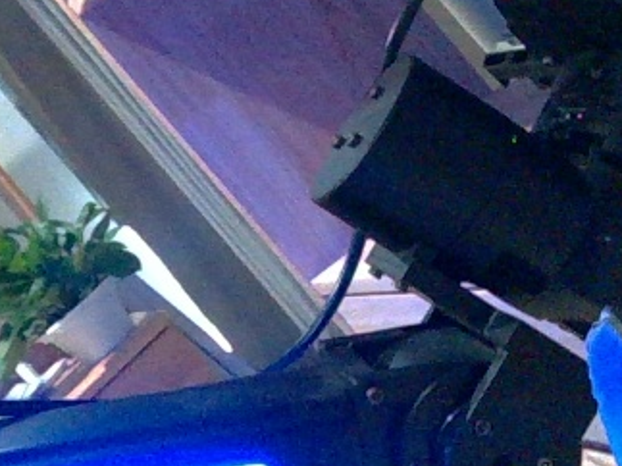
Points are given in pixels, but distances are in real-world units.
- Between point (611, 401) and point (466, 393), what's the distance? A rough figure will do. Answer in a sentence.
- The direct distance between point (611, 401) and point (466, 393) works out to 15 centimetres.
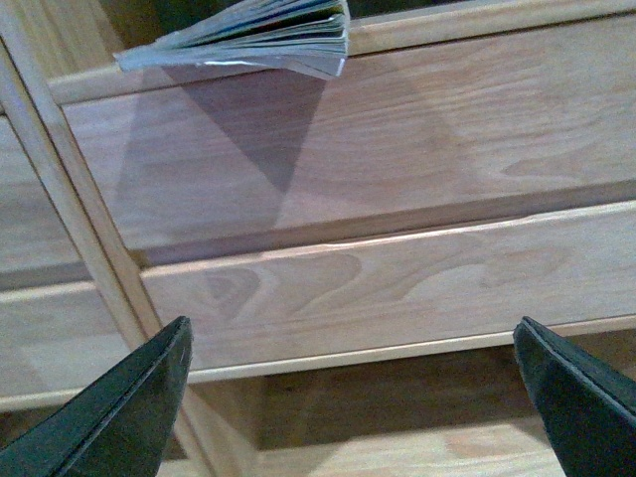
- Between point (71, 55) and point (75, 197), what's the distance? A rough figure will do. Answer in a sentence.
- The direct distance between point (71, 55) and point (75, 197) works out to 11 centimetres.
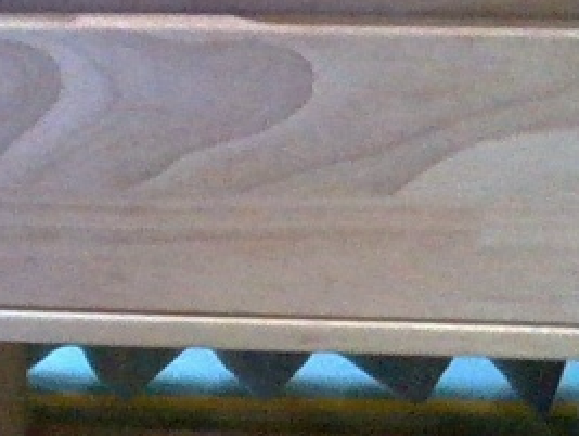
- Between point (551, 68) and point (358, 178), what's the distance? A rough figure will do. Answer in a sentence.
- The direct distance between point (551, 68) and point (358, 178) works out to 8 centimetres.
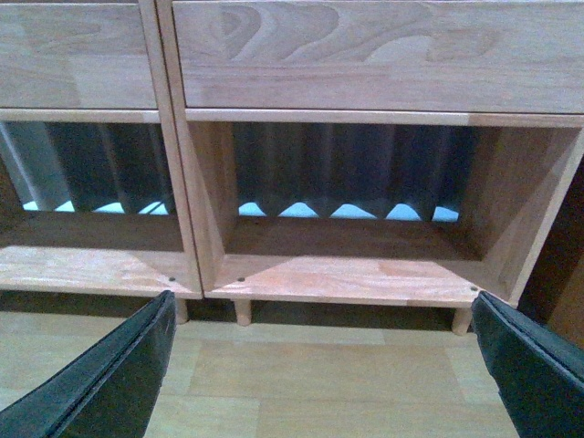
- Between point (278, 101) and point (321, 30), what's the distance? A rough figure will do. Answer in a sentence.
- The direct distance between point (278, 101) and point (321, 30) works out to 10 centimetres.
